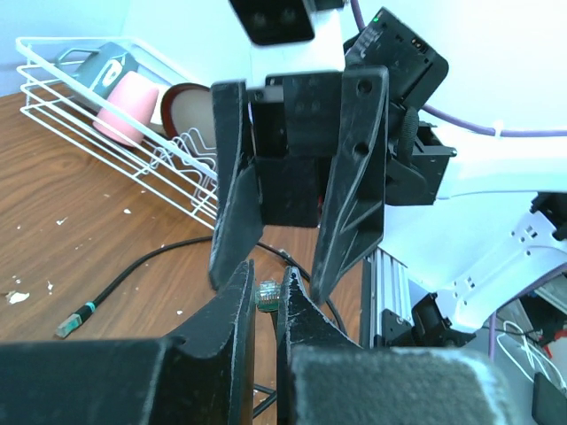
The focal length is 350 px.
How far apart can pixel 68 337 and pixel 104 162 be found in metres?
0.301

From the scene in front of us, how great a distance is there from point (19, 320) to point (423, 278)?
80.7 cm

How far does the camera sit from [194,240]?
1.789 feet

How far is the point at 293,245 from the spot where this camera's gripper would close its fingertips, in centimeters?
53.6

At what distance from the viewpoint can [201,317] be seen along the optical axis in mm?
88

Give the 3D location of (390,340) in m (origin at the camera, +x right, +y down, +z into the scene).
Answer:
(0.184, 0.228, 0.626)

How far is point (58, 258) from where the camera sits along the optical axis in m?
0.411

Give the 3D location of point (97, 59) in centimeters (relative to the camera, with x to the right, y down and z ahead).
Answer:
(-32.3, -26.2, 57.5)

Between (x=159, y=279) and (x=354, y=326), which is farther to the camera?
(x=354, y=326)

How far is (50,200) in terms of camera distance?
460 mm

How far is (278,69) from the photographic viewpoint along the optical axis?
211 mm

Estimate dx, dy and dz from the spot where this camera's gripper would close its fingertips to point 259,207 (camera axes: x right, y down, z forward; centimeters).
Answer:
(-1.2, -2.9, 8.0)

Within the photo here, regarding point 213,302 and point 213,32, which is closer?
point 213,302

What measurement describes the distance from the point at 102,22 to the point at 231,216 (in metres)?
0.674

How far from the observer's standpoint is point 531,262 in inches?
16.71

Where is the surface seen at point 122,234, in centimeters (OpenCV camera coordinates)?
(-23.5, 2.7, 48.4)

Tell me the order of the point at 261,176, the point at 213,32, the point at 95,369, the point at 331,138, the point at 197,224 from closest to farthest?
the point at 95,369 < the point at 331,138 < the point at 261,176 < the point at 197,224 < the point at 213,32

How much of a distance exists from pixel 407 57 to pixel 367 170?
0.347ft

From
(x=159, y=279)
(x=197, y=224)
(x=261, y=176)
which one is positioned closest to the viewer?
(x=261, y=176)

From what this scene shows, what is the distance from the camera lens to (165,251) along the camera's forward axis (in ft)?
1.654

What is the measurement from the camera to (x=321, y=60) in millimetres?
204

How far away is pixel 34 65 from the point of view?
19.95 inches

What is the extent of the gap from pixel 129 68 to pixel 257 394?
0.558m

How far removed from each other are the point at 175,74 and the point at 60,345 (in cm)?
81.5

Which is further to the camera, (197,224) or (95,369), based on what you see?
(197,224)

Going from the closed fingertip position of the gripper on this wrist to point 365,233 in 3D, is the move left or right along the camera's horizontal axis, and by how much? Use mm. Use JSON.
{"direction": "right", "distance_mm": 56}

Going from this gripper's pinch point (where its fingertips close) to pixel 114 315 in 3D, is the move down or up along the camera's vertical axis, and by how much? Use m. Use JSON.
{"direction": "down", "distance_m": 0.093}
